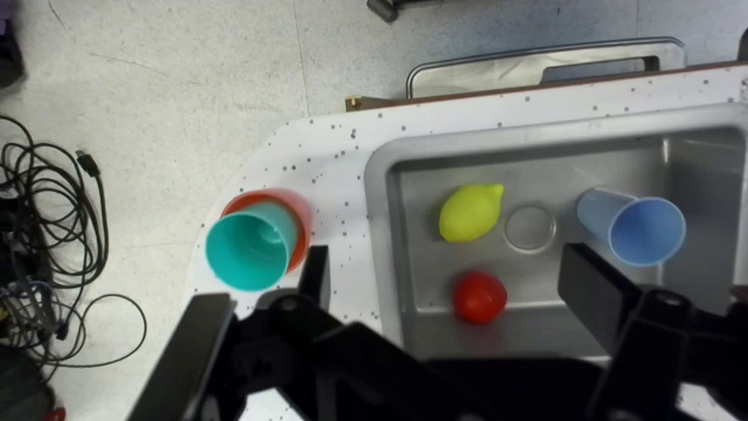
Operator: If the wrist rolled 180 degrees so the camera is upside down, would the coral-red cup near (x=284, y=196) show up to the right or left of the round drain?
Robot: right
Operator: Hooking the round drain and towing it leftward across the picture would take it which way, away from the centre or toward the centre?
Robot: toward the centre
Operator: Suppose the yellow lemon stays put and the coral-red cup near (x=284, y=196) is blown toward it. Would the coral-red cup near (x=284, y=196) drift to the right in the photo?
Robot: yes
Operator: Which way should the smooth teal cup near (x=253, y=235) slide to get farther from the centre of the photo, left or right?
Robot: left
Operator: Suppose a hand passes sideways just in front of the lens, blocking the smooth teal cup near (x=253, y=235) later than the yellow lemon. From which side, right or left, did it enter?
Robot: right
